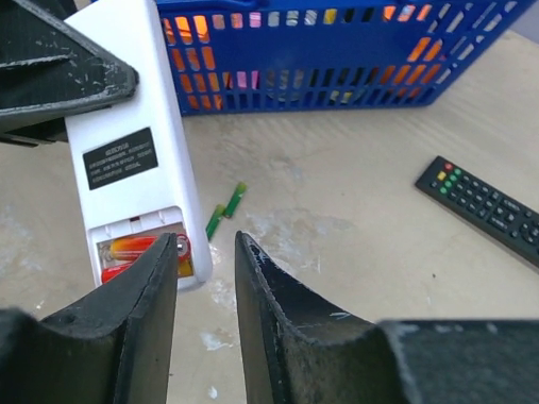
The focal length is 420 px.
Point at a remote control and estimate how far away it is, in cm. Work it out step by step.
Location: (466, 195)
Edge pixels: (476, 226), (499, 192)
Size in pixels = √((499 - 476)² + (226 - 192)²) = 41 px
Actual size ≈ 4.5 cm
Depth = focal length × actual size / size in pixels = 420 × 4.5 / 41 = 46.1 cm
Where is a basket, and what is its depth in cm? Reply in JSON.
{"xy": [359, 57], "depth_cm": 41.4}
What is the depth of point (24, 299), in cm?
45.8
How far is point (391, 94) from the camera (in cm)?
48.0
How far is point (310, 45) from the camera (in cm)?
39.6
